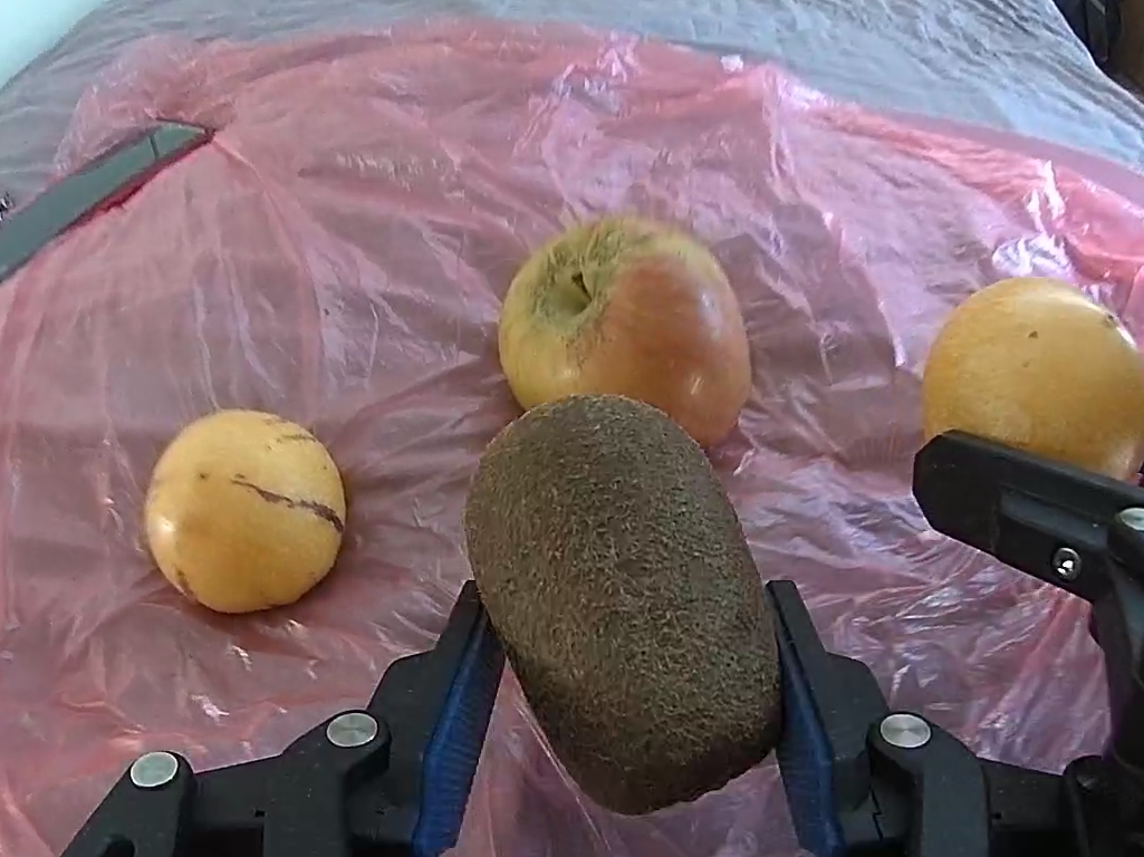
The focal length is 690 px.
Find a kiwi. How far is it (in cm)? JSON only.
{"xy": [621, 608], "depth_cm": 9.1}
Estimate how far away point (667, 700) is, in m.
0.084
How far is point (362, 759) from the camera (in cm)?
7.0
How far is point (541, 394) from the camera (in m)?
0.183
